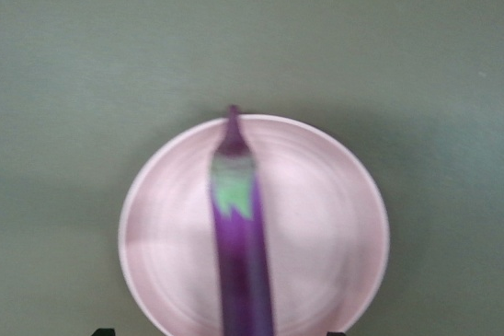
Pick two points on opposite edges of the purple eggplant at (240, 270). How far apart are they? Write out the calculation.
Real size ≈ 3.3 cm
Edge pixels: (219, 272), (266, 268)
Apparent size = sqrt((266 - 219)^2 + (272 - 268)^2) = 47 px
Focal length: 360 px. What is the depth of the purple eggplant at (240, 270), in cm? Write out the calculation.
Distance from the camera = focal length * real size / apparent size = 360 * 3.3 / 47 = 25.3 cm
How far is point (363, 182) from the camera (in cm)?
25.1
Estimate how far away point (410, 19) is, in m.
0.25
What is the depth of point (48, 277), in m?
0.30
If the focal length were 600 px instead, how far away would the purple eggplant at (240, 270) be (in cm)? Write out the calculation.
Distance from the camera = focal length * real size / apparent size = 600 * 3.3 / 47 = 42.1 cm
